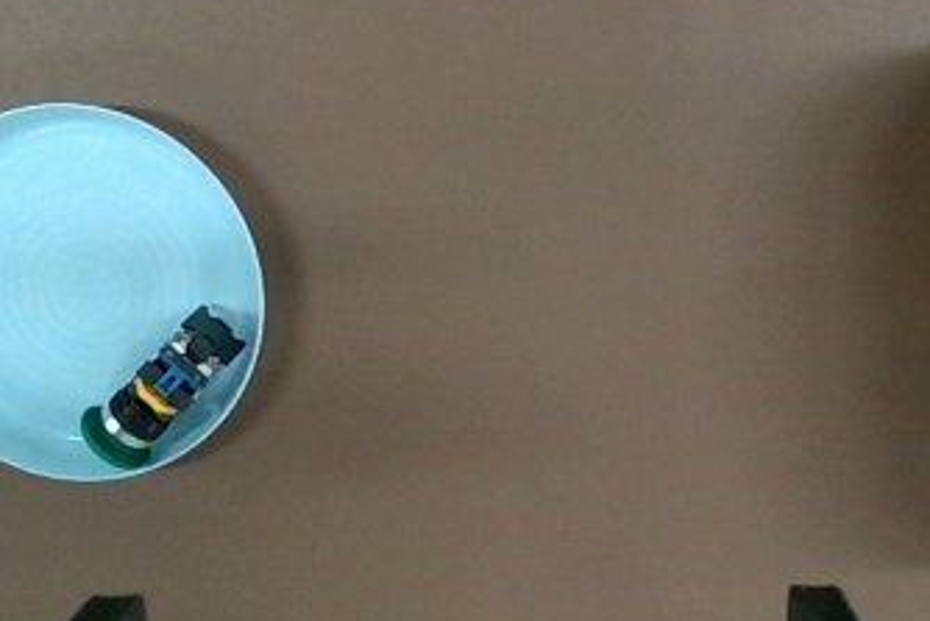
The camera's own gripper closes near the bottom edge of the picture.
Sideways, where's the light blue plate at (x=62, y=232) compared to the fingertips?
Left: 9.0 in.
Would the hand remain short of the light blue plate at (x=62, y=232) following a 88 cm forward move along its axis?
Nope.
